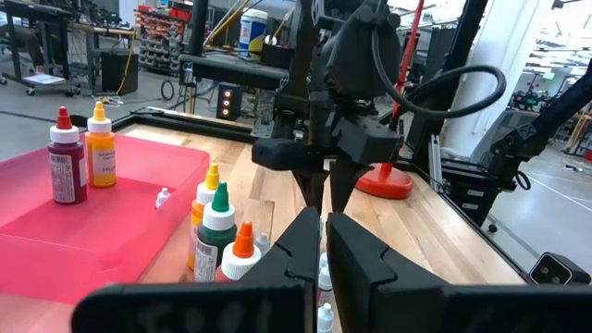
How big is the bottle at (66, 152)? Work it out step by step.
Physical size ≈ 12.6 cm
Opposite edges: (61, 106), (72, 203)
Size in pixels = √((72 - 61)² + (203 - 106)²) = 98 px
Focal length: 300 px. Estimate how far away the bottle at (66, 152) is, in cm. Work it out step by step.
Depth = focal length · physical size / size in pixels = 300 · 12.6 / 98 = 38.6 cm
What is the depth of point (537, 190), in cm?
317.3
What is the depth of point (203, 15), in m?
0.963
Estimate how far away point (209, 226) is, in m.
0.260
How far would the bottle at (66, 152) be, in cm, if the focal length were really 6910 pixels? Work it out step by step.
Depth = focal length · physical size / size in pixels = 6910 · 12.6 / 98 = 888.4 cm
